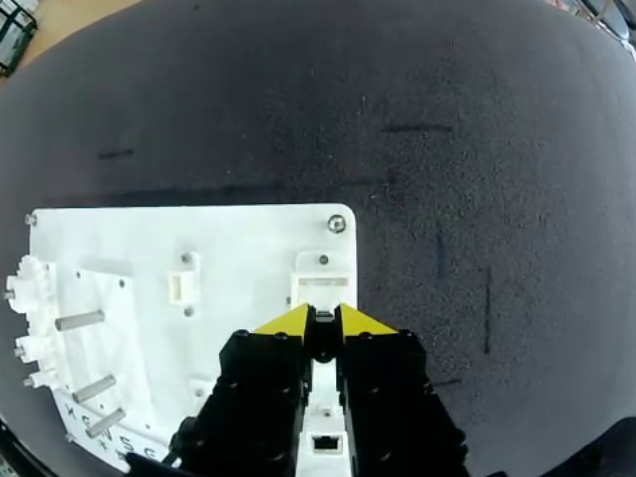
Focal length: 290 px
What is the distance between the point at (148,343) and the point at (529,210), measured point to point? Report lengths in millimeters. Leave out the unit.
264
Distance of the point at (416,298) from the lens? Report lengths in millimeters. Leave out the unit.
154
How far does the point at (148,343) lie from the point of view of this shot? Report lengths in millimeters. Leave out the unit.
154
Depth reading at the point at (171,268)? Report lengths in millimeters. Leave out the unit.
154
Estimate the real-world distance between the point at (527,395) and the point at (416,298). Report lengths in millimeters. Leave out the unit.
132
What depth does the camera see the point at (529,210) at? Report lengths in millimeters. Leave out the unit.
150
Is the point at (527,395) nearer to the point the photo was taken from than the point at (148,58)?
yes
depth of the point at (578,179)
Report lengths in millimeters. Leave out the unit.
147
